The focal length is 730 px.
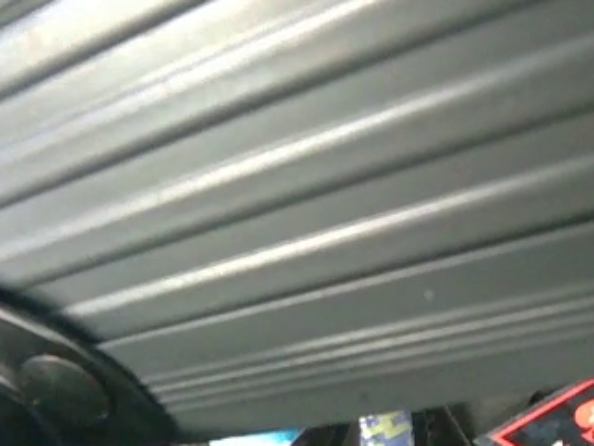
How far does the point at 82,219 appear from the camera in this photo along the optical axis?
2.88 inches

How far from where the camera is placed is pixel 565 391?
230mm

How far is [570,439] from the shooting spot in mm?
228

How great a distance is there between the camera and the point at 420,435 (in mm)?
110

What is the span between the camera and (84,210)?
0.072 metres
